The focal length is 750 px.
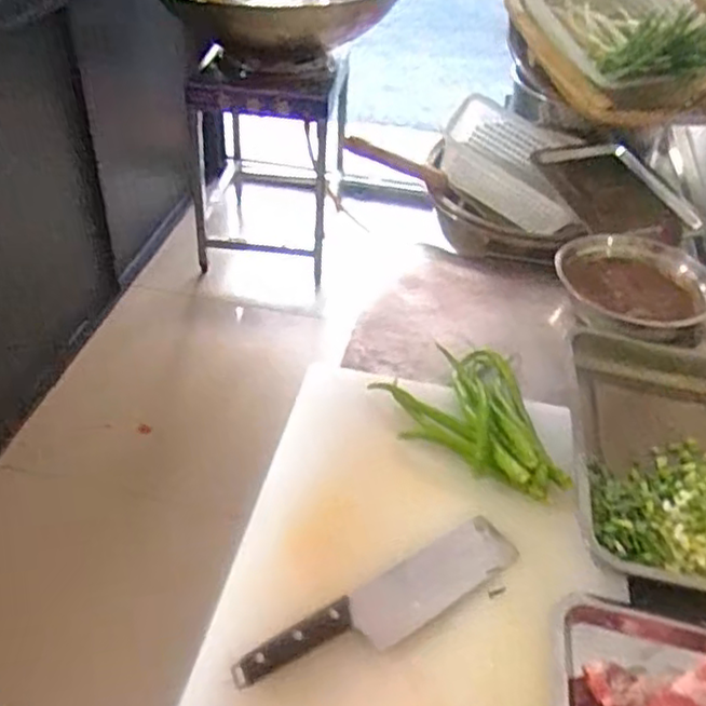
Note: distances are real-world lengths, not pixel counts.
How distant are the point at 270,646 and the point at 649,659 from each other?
0.357 meters

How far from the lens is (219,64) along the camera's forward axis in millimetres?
2149

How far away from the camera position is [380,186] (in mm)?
2790

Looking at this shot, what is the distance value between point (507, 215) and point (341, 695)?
92.4 centimetres

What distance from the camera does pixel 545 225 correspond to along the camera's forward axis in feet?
4.391

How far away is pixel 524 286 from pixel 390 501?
503mm

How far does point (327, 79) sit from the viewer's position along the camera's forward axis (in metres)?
2.180

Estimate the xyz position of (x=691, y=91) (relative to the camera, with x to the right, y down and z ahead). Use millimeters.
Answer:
(590, -457, 1320)

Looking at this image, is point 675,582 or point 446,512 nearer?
point 675,582

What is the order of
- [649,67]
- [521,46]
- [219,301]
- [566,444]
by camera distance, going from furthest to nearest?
[219,301], [521,46], [649,67], [566,444]

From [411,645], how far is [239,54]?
71.83 inches

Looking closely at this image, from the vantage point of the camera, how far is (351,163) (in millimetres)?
2707

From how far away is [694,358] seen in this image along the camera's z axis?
1.054 meters

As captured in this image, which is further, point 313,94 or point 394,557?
point 313,94

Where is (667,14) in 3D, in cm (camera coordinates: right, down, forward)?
(48.2, -51.9, 115.8)

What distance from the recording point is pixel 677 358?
41.47 inches

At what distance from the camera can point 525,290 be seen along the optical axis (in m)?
1.196

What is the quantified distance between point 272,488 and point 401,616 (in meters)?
0.204

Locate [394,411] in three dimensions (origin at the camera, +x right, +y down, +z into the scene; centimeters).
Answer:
(5.1, 7.3, 93.3)

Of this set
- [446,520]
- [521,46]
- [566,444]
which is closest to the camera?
[446,520]

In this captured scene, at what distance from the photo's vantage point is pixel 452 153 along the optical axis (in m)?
1.386

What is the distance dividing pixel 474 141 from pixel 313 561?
0.930 meters

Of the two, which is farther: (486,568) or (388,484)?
(388,484)
